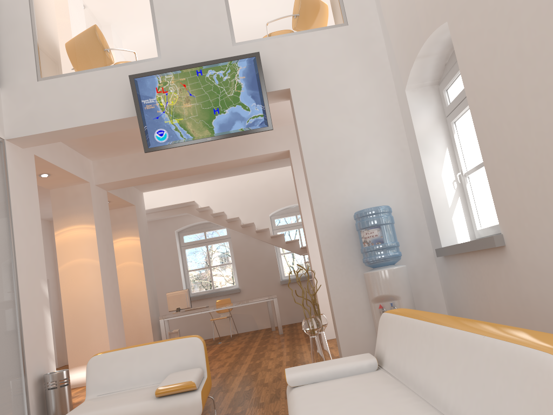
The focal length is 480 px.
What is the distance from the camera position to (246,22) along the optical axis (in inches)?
212

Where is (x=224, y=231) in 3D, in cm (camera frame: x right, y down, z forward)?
(-148, 68, 1356)

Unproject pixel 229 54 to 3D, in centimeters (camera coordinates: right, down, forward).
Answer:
(-52, -169, 530)

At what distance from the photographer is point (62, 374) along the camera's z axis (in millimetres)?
5008

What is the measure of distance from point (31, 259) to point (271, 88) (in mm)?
3253

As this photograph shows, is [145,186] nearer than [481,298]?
No

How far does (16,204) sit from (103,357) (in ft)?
7.94

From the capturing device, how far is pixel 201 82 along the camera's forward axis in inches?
198

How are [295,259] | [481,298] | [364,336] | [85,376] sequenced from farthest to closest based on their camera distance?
[295,259]
[85,376]
[364,336]
[481,298]

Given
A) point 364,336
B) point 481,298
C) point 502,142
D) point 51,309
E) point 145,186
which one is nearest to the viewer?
point 502,142

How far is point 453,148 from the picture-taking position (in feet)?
15.6

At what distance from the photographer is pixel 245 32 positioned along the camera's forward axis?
5.36 meters

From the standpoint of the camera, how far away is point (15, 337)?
4.78 meters

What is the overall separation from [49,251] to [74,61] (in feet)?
23.6

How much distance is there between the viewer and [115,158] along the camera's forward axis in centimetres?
769

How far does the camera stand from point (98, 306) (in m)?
7.13

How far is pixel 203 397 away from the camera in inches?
125

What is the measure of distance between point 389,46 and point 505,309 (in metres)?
2.99

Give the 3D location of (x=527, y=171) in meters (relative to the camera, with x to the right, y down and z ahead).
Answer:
(1.49, -0.22, 2.85)

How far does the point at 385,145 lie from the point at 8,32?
14.4 ft

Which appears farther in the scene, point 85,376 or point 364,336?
point 85,376

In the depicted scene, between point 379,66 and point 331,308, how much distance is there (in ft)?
8.75
